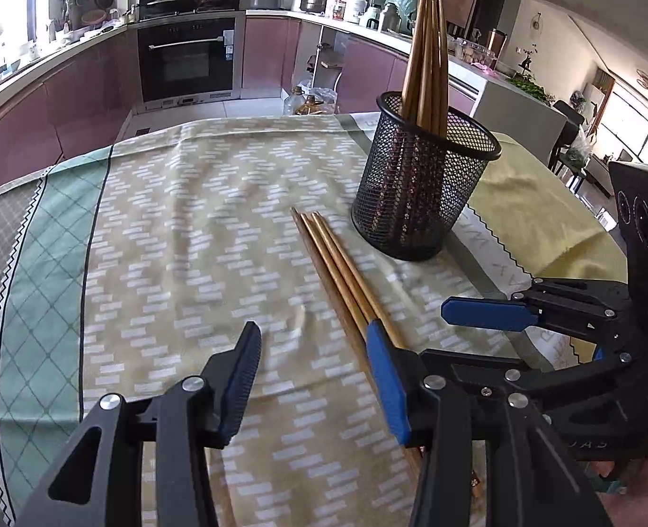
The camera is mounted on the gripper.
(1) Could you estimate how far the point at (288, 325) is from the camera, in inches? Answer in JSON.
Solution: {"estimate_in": 6.4}
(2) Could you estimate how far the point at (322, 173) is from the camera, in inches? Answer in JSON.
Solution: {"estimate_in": 10.3}
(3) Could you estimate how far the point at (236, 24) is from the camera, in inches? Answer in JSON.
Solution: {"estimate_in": 61.1}
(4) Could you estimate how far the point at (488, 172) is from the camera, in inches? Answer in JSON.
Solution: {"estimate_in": 13.3}
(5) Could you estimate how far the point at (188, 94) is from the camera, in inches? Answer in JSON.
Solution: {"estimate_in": 74.1}
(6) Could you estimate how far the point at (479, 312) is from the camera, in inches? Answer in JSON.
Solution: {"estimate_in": 6.1}
